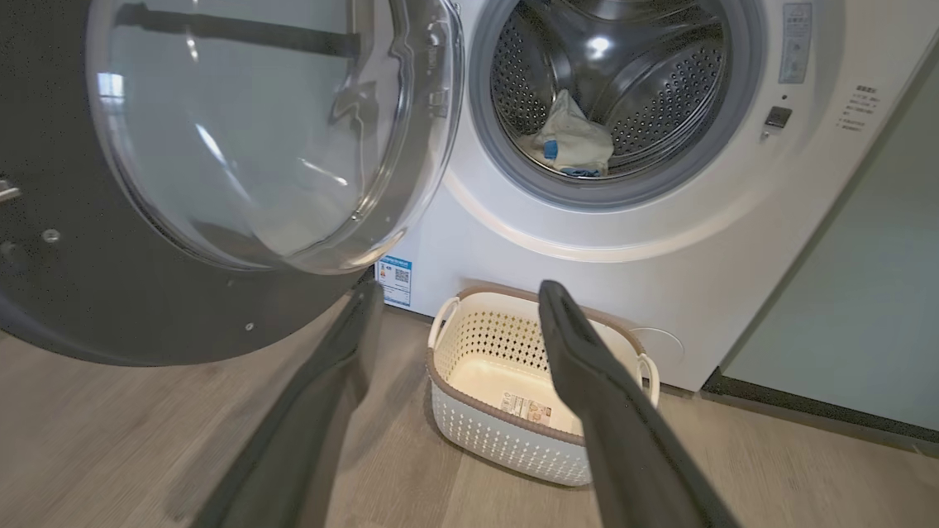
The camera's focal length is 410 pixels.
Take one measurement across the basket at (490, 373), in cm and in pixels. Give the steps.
Real size ≈ 27.1 cm
Opposite edges: (461, 293), (526, 473)
Apparent size = √((526 − 461)² + (473 − 293)²) = 191 px
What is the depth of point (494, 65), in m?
0.516
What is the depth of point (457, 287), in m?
0.720
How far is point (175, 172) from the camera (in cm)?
24.8
